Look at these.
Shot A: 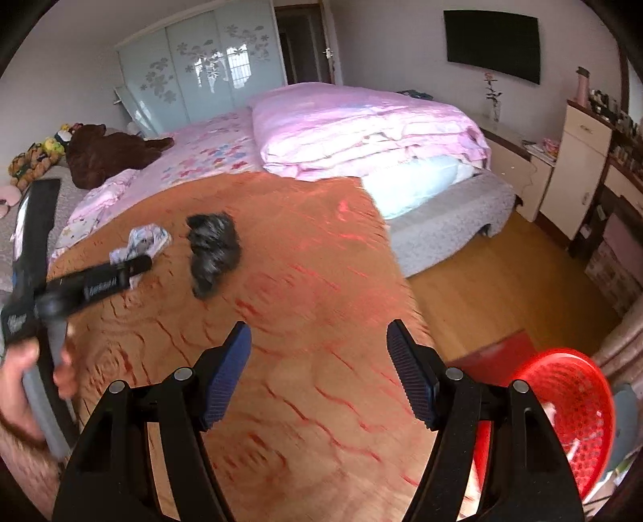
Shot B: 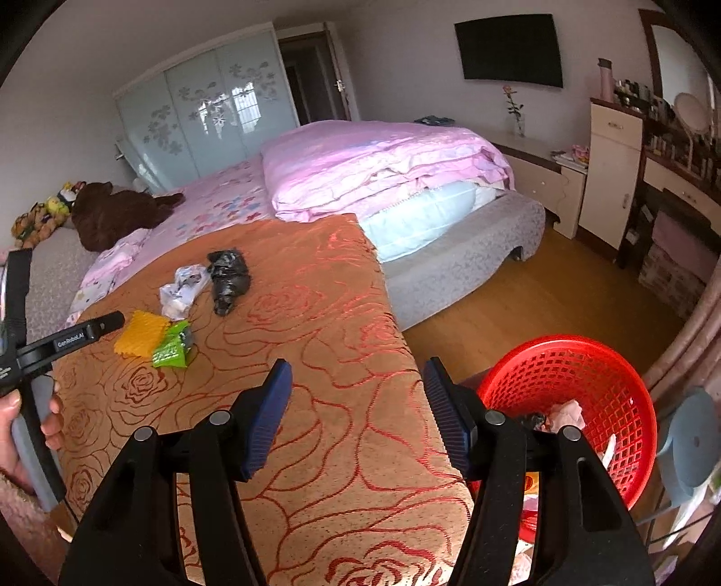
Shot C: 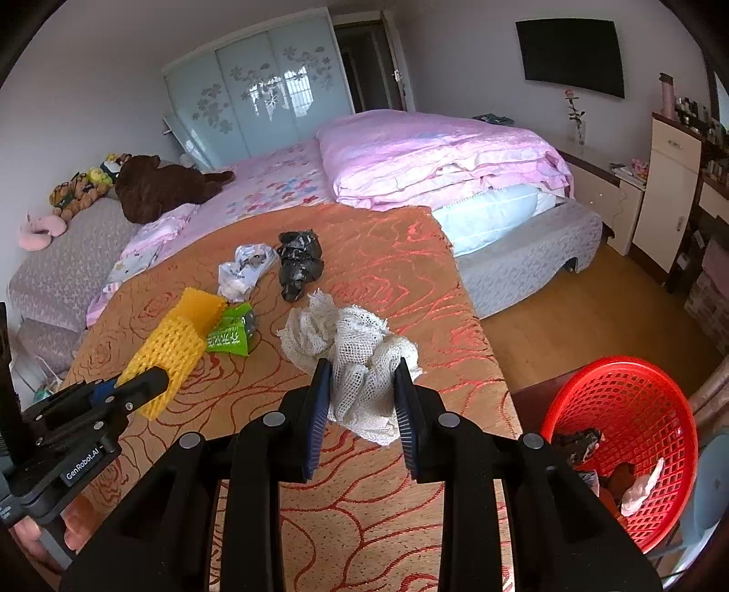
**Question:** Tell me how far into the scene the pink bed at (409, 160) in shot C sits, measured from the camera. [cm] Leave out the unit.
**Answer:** 68.9

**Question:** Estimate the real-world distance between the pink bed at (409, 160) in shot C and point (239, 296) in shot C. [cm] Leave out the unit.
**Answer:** 61.2

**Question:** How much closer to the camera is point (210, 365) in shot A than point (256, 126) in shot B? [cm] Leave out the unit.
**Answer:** 281.5

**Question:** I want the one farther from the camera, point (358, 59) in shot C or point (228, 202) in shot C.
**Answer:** point (358, 59) in shot C

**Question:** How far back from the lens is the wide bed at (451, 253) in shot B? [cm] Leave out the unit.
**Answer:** 84.8

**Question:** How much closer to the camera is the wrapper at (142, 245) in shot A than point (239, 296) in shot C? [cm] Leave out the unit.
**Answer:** 7.8

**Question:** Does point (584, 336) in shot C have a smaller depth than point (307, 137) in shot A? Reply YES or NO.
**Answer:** NO

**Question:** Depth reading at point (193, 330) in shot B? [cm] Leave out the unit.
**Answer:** 26.6

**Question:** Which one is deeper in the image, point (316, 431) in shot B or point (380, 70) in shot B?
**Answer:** point (380, 70) in shot B

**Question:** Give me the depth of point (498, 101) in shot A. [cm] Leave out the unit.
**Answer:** 105.1

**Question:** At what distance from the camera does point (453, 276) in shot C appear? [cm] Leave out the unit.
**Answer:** 26.0

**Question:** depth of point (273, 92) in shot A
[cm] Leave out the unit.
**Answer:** 146.1

